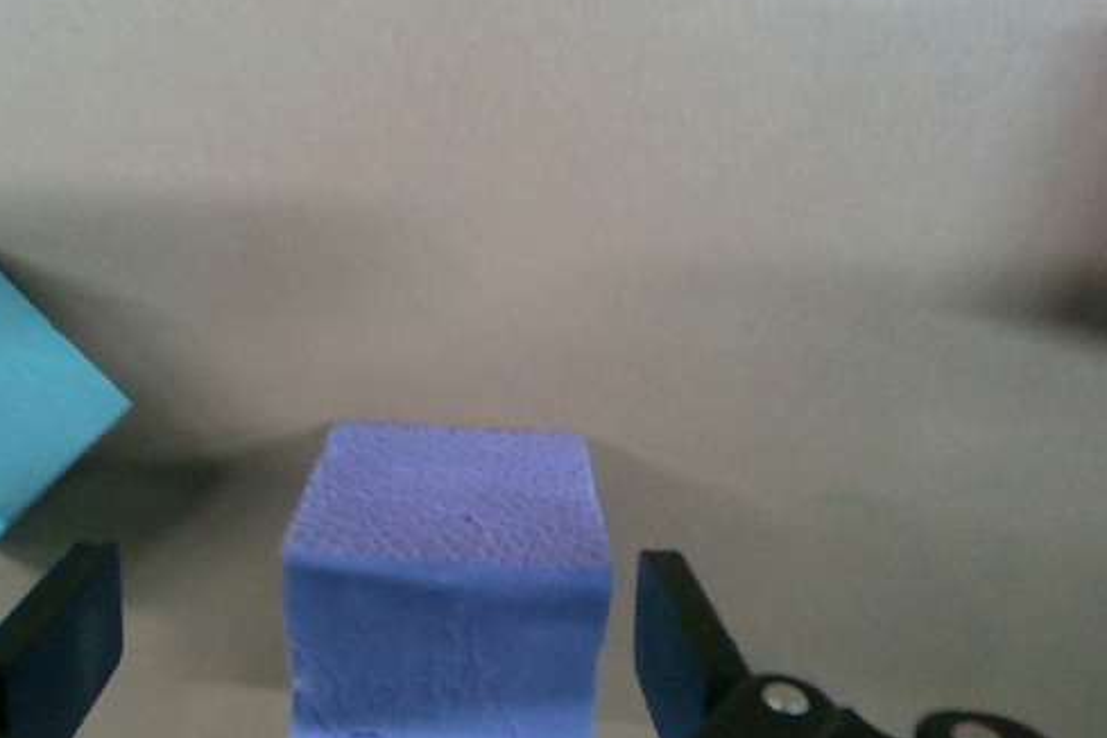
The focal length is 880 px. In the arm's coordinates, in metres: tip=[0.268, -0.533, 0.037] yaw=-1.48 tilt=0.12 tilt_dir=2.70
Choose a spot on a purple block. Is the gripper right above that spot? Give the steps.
Purple block: at (444, 553)
Going straight down, the gripper lands at: (379, 594)
Gap right in the image ≈ 0.013 m
Gap up in the image ≈ 0.013 m
Image right, in the arm's axes = (cos(yaw), sin(yaw)) = (cos(-1.48), sin(-1.48)) = (0.091, -0.996)
Image up, in the arm's axes = (-sin(yaw), cos(yaw)) = (0.996, 0.091)
Move = gap right × image right + gap up × image up = 0.013 × (0.091, -0.996) + 0.013 × (0.996, 0.091) = (0.014, -0.012) m
Goal = tip + move = (0.268, -0.533) + (0.014, -0.012) = (0.282, -0.545) m
Length of the move = √(0.014² + (-0.012)²) = 0.018 m
Lined up (within 0.02 m)? 0.018 < 0.02, so yes
